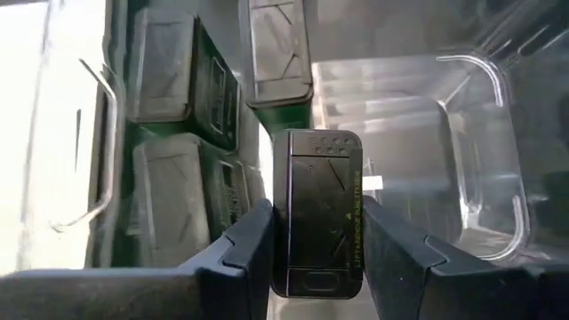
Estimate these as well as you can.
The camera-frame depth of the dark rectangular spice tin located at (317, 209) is 3.7 in.
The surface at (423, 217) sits 7.5 in from the camera.
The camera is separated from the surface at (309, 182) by 3.8 in.
